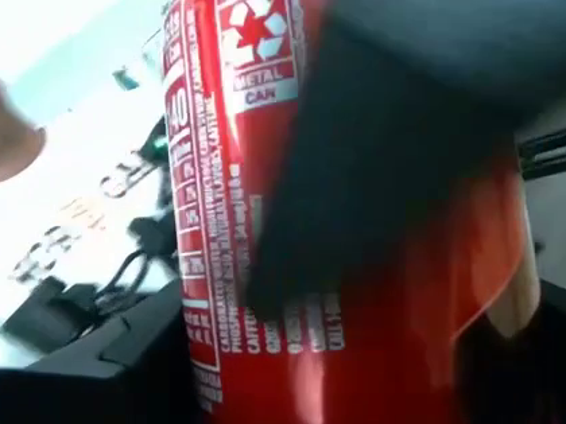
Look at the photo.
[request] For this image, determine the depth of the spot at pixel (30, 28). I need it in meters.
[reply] Roughly 2.273 m.
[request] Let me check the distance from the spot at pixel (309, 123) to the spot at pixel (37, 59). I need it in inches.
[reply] Just about 104.6 in.
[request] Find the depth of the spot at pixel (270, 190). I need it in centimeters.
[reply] The camera is 6.1 cm from the spot at pixel (270, 190).
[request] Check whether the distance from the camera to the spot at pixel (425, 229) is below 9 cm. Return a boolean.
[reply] True
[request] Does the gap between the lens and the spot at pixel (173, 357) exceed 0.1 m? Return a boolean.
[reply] False
